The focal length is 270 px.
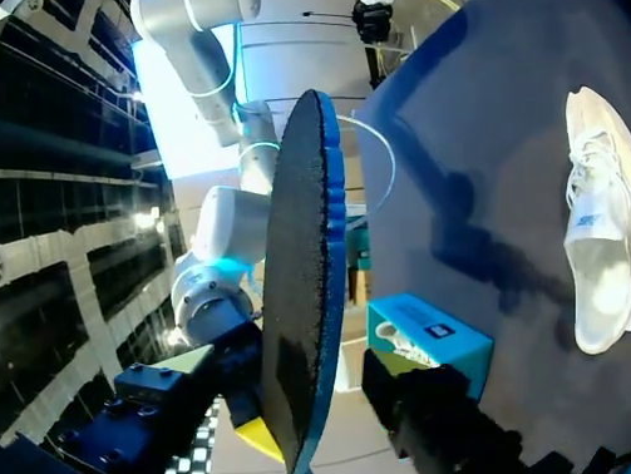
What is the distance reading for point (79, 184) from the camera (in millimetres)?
3191

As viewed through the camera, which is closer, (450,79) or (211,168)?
(450,79)

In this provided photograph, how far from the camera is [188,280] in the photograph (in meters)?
0.290

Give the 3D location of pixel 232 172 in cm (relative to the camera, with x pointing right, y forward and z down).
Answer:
(-67.3, 207.0, -53.9)

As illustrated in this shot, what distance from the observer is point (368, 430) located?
1.814 m

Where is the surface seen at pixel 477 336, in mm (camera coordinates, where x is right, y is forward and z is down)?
(328, 431, 191)

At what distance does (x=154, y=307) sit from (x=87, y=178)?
334.5cm

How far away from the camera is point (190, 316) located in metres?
0.259

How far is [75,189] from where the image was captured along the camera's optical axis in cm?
311.0

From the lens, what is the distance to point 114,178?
4138 mm

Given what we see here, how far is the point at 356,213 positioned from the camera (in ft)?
6.173

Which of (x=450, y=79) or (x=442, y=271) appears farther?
(x=442, y=271)

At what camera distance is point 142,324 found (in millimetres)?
4684

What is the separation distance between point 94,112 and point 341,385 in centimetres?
594.4

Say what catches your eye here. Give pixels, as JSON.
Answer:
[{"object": "insole", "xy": [301, 295]}]

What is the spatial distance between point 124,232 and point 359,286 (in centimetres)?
494.7

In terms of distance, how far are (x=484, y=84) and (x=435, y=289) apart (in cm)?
48.1

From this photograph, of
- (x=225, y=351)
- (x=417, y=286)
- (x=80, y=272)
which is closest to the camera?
(x=225, y=351)
